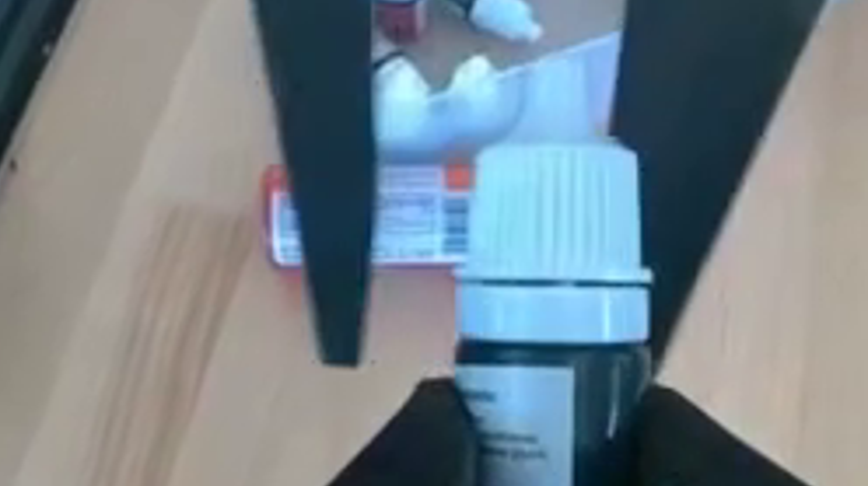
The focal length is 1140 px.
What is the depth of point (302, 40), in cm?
10.3
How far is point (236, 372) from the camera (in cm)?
36.7
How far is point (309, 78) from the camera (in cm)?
10.4
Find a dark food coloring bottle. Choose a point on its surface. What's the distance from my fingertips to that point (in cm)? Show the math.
Where the fingertips would meet: pixel (533, 454), depth ≈ 10.9 cm
Dark food coloring bottle: pixel (554, 284), depth ≈ 9.7 cm
Ahead = object depth - fingertip depth = 9.7 - 10.9 = -1.2 cm
Right of the fingertips ≈ 0.1 cm
Down from the fingertips ≈ -1.6 cm
Total distance = √(ahead² + right² + down²) = √((-1.2)² + 0.1² + (-1.6)²) = 2.0 cm
